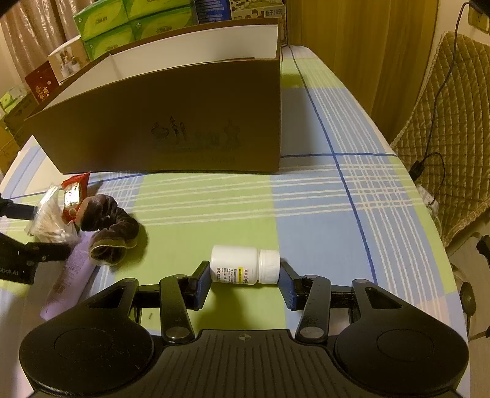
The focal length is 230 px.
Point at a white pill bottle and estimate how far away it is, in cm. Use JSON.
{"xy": [233, 264], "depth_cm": 13.1}
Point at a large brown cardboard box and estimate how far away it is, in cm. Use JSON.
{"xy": [193, 97], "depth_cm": 16.7}
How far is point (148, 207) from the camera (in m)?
0.23
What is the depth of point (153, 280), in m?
0.18
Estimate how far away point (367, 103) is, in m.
0.65
